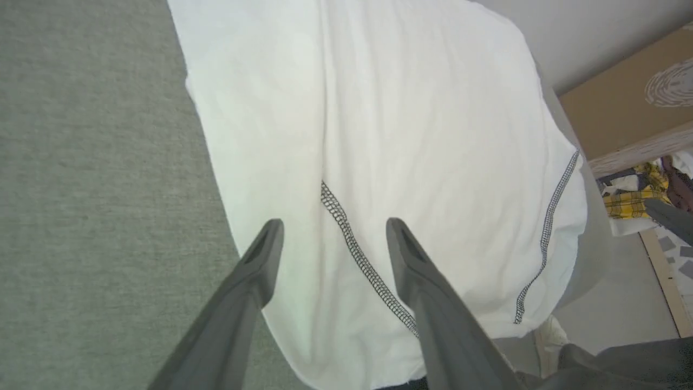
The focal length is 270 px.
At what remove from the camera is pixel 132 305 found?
0.105 meters

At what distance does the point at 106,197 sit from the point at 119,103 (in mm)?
44

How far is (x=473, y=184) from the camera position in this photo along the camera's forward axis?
0.775 ft

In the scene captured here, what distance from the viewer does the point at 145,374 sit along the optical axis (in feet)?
0.338

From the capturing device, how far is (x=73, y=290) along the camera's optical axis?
0.317ft

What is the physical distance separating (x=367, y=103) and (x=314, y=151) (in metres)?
0.065

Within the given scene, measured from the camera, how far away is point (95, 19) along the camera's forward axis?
12.4 cm

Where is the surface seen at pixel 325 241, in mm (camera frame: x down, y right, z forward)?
(31, -11, 150)

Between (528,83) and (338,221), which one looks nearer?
(338,221)

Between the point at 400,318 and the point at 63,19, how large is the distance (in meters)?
0.238

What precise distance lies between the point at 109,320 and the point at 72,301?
0.049ft

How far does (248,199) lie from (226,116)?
0.047 metres

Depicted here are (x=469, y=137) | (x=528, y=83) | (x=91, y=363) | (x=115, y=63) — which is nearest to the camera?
(x=91, y=363)

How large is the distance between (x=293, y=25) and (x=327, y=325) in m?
0.197

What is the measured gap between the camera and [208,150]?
133mm

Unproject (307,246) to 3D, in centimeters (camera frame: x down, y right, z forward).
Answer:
(3.1, -2.0, 14.0)

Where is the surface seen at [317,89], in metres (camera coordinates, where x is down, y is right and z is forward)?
(-0.065, -0.018, 0.177)

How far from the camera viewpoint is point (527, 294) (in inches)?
9.63

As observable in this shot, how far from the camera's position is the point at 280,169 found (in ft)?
0.486

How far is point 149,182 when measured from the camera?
0.118 metres

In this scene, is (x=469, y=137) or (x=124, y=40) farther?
(x=469, y=137)

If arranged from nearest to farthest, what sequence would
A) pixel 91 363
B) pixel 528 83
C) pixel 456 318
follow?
pixel 456 318
pixel 91 363
pixel 528 83

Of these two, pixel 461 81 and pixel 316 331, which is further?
pixel 461 81
